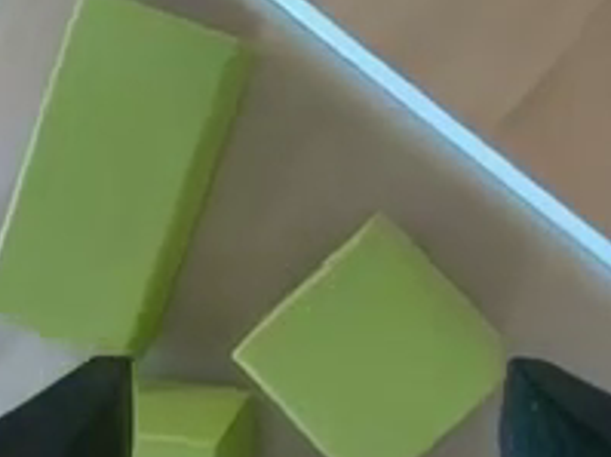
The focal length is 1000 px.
Pixel (x=412, y=65) has a depth from the camera of 7 inches.
Pixel (x=182, y=26) has a depth from the camera of 7 inches.
Pixel (x=142, y=409) has a depth from the camera of 7 inches.
Pixel (x=225, y=262) has a depth from the camera of 7 inches.
Pixel (x=348, y=191) has a depth from the camera of 7 inches.
Pixel (x=299, y=256) has a depth from the camera of 7 inches.
